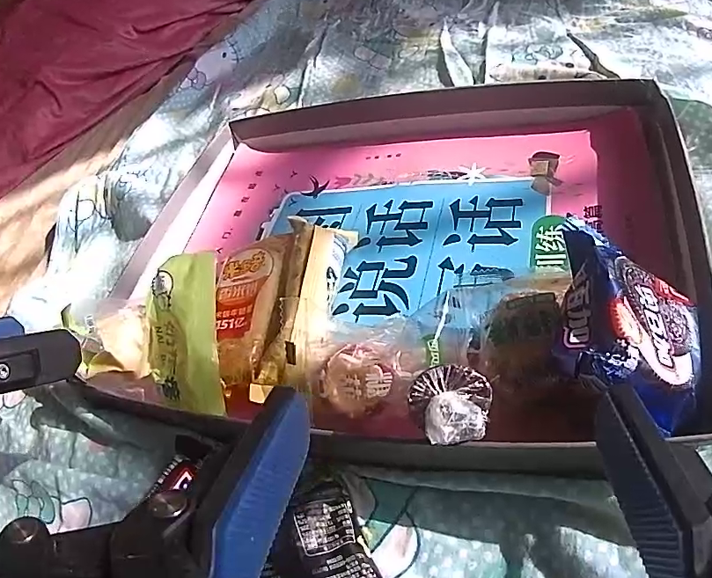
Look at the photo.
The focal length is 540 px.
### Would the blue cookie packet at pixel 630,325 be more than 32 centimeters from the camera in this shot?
No.

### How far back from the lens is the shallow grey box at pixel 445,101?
Maybe 32.6 centimeters.

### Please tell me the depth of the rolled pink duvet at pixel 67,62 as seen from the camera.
Approximately 58.4 centimeters.

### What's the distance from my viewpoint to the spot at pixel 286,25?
About 59.4 centimeters from the camera.

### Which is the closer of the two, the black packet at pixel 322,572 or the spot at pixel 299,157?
Should be the black packet at pixel 322,572.

